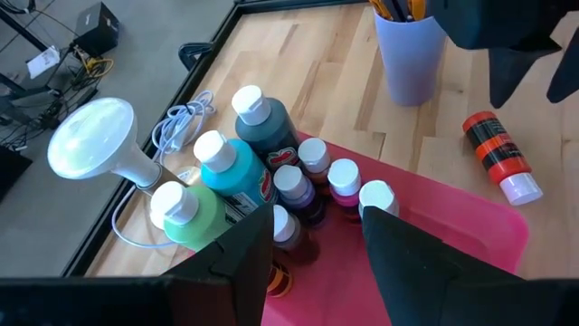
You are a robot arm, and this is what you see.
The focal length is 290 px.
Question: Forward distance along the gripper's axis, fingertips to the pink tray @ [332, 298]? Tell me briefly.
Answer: 13.6 centimetres.

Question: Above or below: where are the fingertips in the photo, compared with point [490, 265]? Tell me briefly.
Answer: In the photo, the fingertips are above point [490, 265].

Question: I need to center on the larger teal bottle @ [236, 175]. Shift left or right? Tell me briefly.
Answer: For the larger teal bottle @ [236, 175], it's left.

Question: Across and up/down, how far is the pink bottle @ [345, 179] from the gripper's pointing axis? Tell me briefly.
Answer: Go 3.4 centimetres to the right and 4.0 centimetres down.

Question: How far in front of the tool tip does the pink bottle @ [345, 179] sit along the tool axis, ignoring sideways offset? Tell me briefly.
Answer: Approx. 13.2 centimetres.

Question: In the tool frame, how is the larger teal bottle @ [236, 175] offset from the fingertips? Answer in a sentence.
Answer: Go 5.6 centimetres to the left, 3.3 centimetres down and 12.5 centimetres forward.

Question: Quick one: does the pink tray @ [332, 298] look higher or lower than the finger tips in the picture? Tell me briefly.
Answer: In the picture, the pink tray @ [332, 298] appears lower than the finger tips.

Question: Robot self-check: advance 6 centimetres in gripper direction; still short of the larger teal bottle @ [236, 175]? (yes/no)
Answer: yes

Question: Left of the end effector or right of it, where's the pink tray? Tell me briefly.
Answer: Pretty sure it's right.

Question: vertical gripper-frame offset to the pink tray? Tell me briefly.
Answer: Shift 17.2 centimetres down to line up.

